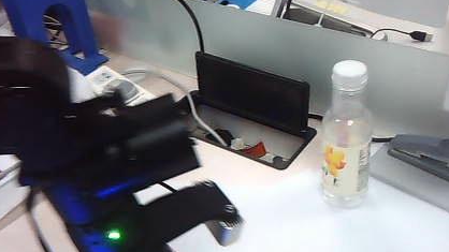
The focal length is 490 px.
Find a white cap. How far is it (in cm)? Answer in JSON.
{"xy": [349, 75], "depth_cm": 57.1}
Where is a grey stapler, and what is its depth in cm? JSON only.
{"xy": [436, 153], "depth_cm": 71.3}
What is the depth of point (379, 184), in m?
0.724
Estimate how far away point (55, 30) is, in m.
1.023
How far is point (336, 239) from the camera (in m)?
0.649
